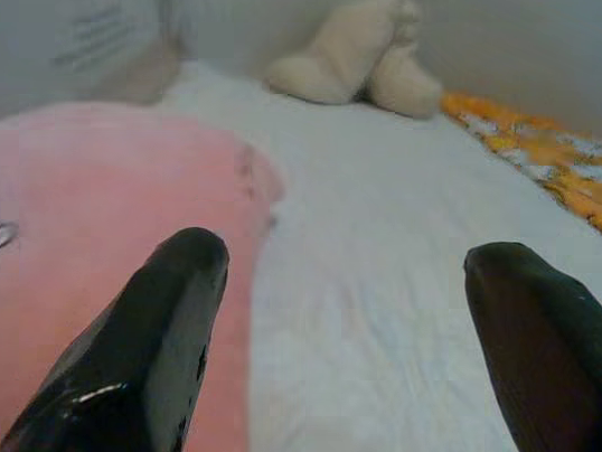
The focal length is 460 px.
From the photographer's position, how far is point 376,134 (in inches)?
37.30

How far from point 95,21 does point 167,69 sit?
369mm

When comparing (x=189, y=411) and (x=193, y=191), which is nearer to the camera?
(x=189, y=411)

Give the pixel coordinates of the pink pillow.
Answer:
[81, 242]

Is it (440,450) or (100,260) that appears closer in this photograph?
(100,260)

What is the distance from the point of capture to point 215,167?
14.44 inches

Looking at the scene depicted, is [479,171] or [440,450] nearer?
[440,450]

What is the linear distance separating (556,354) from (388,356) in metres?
0.32

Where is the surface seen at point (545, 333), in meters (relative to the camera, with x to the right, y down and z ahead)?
(0.038, 0.017, 0.070)

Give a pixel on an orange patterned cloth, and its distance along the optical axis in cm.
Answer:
[574, 175], 94.5 cm

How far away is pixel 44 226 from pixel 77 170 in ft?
0.19

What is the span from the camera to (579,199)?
82.0 centimetres

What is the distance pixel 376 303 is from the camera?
43.4 centimetres

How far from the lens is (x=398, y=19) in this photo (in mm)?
1119

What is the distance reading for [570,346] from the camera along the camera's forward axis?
0.211ft

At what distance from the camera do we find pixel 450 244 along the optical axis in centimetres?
58.8

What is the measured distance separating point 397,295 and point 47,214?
319mm

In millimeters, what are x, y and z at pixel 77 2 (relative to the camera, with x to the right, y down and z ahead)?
(-289, -290, 596)

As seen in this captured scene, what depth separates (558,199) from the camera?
829 millimetres
